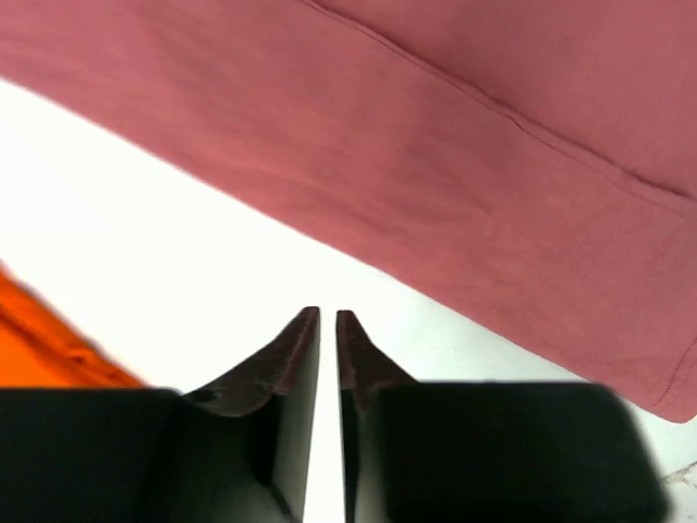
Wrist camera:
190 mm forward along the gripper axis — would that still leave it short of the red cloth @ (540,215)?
nope
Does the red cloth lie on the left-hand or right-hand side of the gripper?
right
